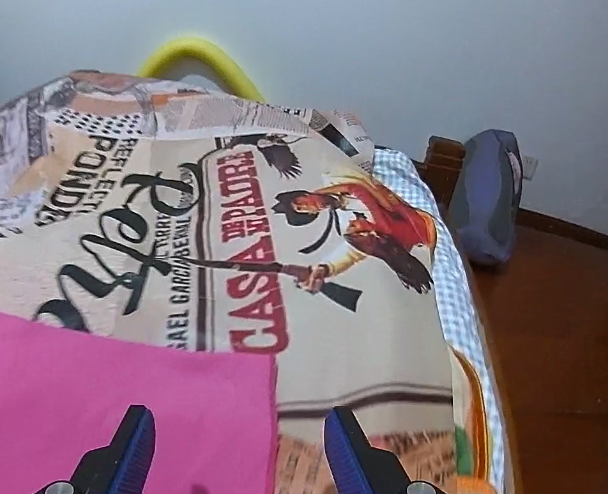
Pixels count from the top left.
How much farther the spot at [206, 47] is than the spot at [175, 289] from the camera: 89 centimetres.
The camera is separated from the spot at [268, 356] by 23 centimetres.
The camera sees the spot at [278, 77] at a depth of 126 centimetres.
The distance between the lens and the spot at [182, 485] is 15 centimetres.
The spot at [251, 406] has a depth from the camera of 20 centimetres.
As far as I can tell, the spot at [260, 50] is 119 centimetres from the camera.
The distance of the spot at [260, 50] from the spot at [278, 77] is about 11 centimetres.
